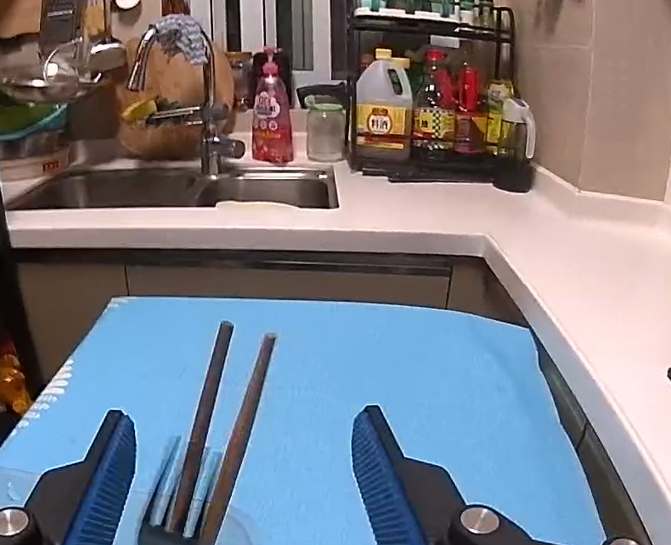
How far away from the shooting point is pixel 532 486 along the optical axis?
0.397 m

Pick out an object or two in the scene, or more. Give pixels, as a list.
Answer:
- metal fork [166,529]

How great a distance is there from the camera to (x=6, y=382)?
84.0 cm

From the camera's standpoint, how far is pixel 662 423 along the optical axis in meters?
0.392

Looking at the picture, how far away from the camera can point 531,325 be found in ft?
2.048

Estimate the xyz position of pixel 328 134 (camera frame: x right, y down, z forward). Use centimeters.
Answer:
(-1.1, -34.3, 127.2)

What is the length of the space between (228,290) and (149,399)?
1.242ft

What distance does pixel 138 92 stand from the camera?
3.183 feet

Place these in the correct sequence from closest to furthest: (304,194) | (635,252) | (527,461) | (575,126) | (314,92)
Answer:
(527,461) → (635,252) → (575,126) → (304,194) → (314,92)

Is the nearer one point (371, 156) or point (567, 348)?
point (567, 348)

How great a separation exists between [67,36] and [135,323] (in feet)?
3.240

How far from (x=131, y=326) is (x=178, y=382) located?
0.466 ft

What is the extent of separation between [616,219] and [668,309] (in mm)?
362

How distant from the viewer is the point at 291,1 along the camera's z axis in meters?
1.279

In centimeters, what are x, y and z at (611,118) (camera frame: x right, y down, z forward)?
(53.0, -28.8, 85.6)

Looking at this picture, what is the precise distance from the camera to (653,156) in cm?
88.1

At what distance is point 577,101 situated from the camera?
89.2 centimetres

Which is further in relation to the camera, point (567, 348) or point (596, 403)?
point (567, 348)
